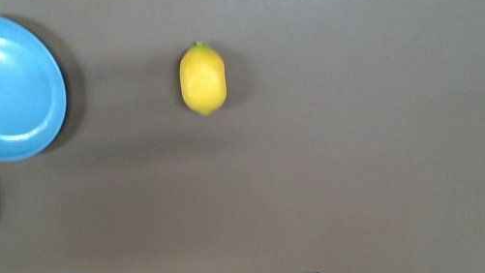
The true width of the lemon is 5.8 cm.
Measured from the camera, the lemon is 45.9 cm away.
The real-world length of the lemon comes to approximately 9.1 cm.
